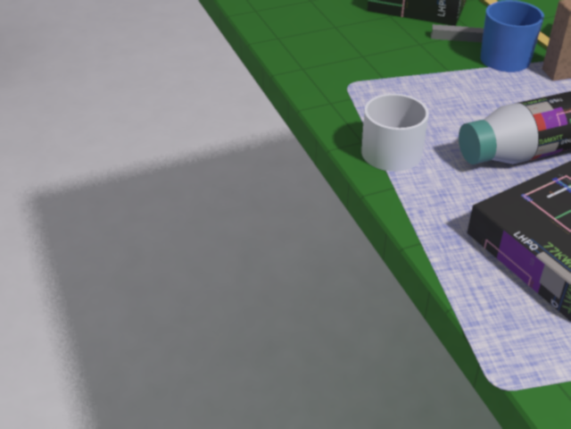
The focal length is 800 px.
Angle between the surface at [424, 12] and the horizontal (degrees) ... 90
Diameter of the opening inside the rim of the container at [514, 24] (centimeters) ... 4.4
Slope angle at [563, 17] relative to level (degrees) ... 90
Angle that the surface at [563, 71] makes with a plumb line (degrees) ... 0
